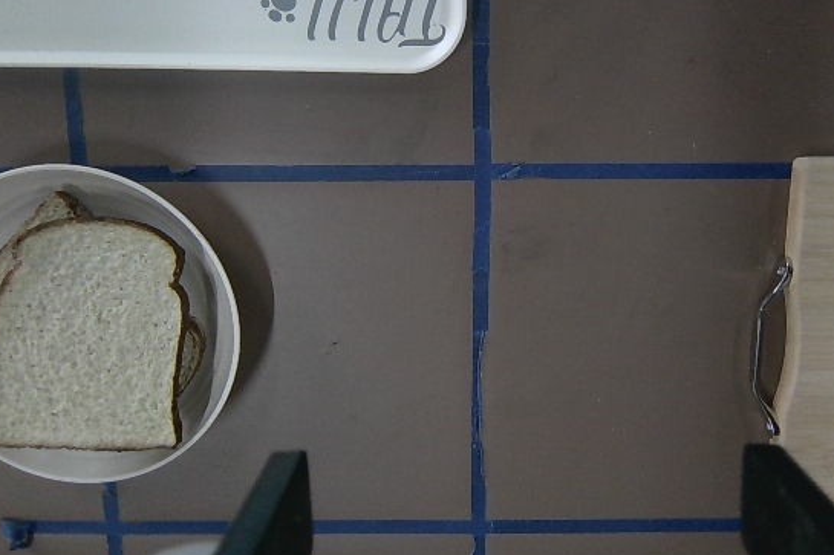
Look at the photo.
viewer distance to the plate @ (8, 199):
41 cm
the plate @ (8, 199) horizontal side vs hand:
Left
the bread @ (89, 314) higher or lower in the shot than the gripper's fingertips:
Higher
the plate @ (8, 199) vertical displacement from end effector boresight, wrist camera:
Up by 4 cm
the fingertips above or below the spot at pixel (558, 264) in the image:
Below
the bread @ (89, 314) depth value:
40 cm
